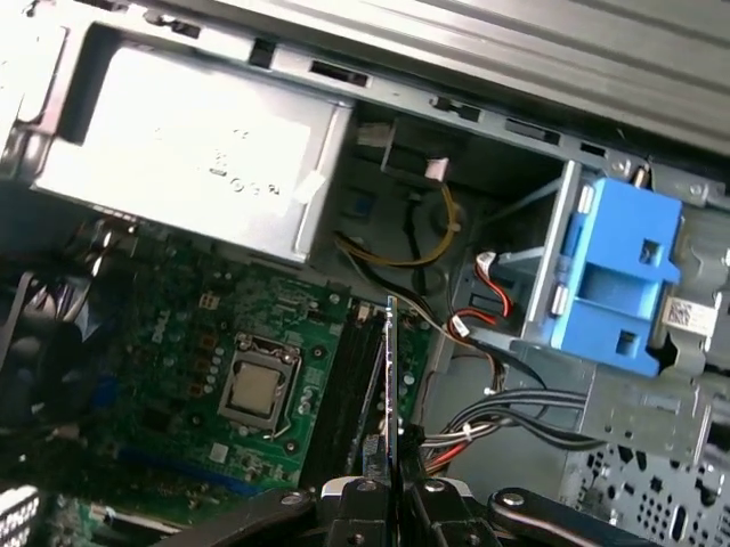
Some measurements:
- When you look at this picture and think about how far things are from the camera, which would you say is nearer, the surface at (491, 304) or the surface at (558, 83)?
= surface at (558, 83)
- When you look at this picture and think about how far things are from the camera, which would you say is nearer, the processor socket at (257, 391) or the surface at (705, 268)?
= surface at (705, 268)
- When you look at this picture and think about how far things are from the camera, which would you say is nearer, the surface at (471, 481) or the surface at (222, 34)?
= surface at (222, 34)
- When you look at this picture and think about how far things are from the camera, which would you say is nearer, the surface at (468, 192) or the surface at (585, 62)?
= surface at (585, 62)
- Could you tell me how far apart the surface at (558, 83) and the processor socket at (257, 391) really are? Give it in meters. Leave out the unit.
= 0.28
